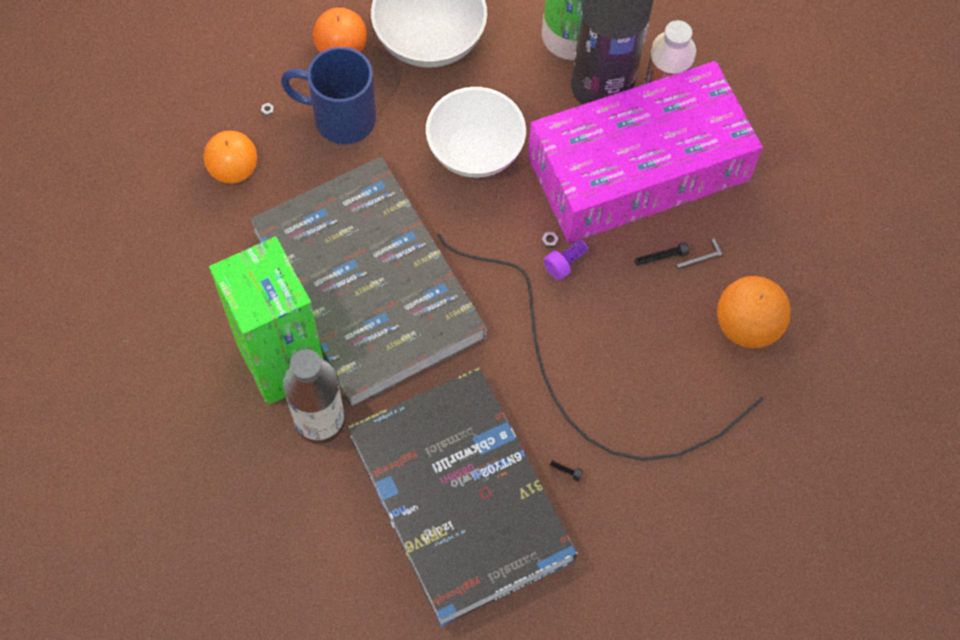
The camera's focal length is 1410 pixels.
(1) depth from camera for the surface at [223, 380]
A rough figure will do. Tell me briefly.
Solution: Approximately 1.5m.
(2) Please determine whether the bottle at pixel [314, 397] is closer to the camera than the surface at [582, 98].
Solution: yes
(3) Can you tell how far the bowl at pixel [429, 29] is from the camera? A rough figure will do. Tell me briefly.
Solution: The depth is 1.7m.
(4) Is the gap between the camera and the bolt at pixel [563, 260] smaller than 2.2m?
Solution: yes
